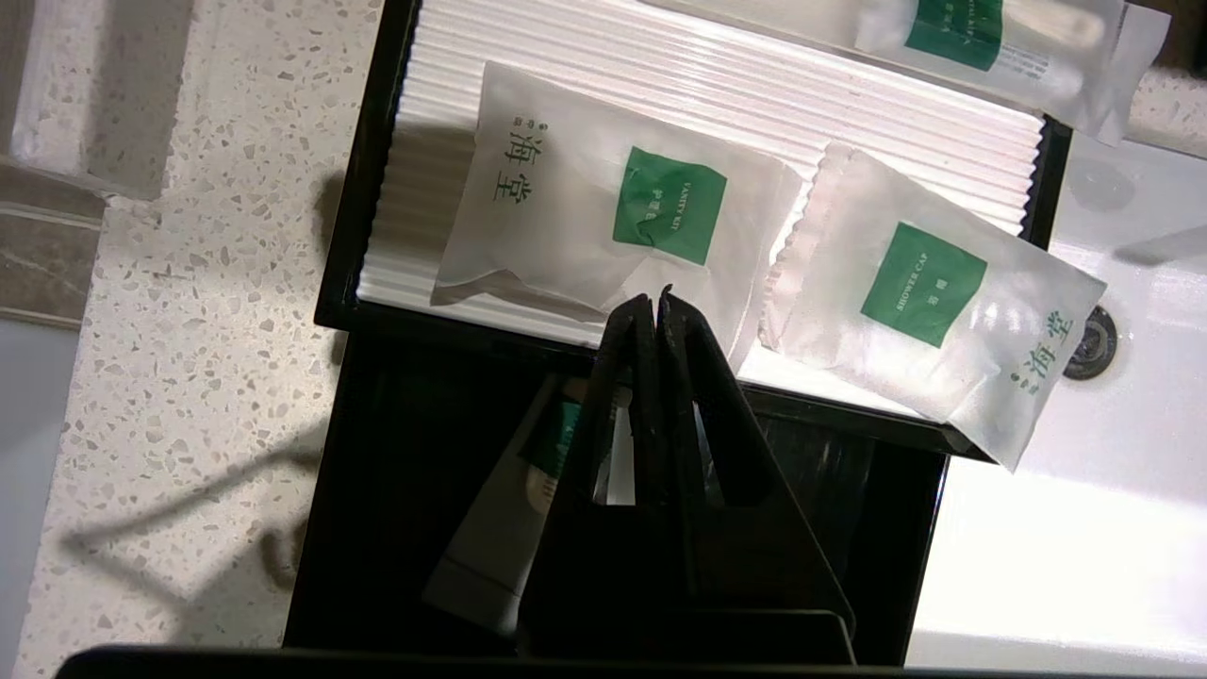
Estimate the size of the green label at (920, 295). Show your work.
True span ≈ 3.0 cm
Opposite edges: (904, 333), (945, 242)
Apparent span = √((945 - 904)² + (333 - 242)²) = 100 px
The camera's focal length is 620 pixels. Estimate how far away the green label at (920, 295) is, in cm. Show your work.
Distance from the camera = focal length × true span / apparent span = 620 × 3.0 / 100 = 18.6 cm
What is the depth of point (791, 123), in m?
0.19
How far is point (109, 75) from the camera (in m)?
0.20
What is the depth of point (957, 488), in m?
0.41
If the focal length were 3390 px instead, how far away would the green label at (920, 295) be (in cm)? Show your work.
Distance from the camera = focal length × true span / apparent span = 3390 × 3.0 / 100 = 101.7 cm
